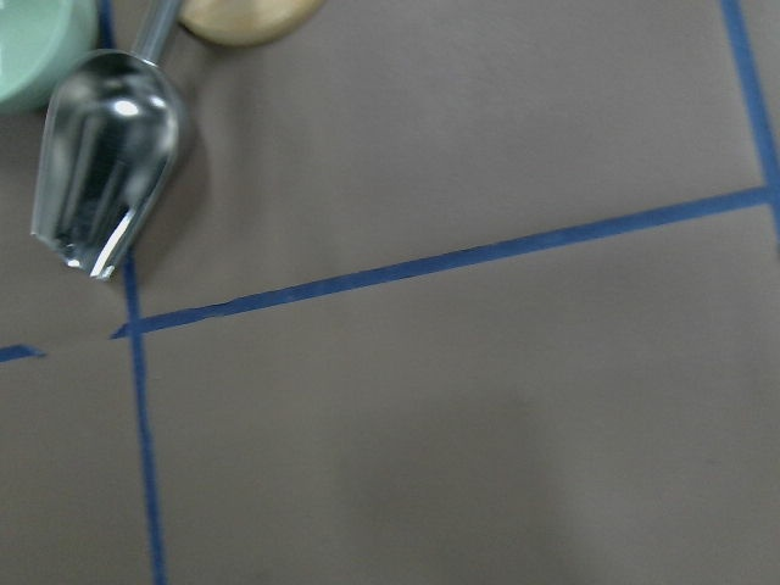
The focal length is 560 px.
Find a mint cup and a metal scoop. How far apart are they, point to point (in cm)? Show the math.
Mint cup: at (46, 35), depth ≈ 37.3 cm
Metal scoop: at (115, 131), depth ≈ 35.8 cm
Difference in the image plane ≈ 8.7 cm
Depth difference = 37.3 - 35.8 = 1.5 cm
Distance = sqrt(difference in the image plane^2 + depth difference^2) = sqrt(8.7^2 + 1.5^2) = 8.8 cm
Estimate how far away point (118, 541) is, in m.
0.37
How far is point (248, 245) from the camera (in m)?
0.37
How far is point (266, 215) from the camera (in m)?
0.37
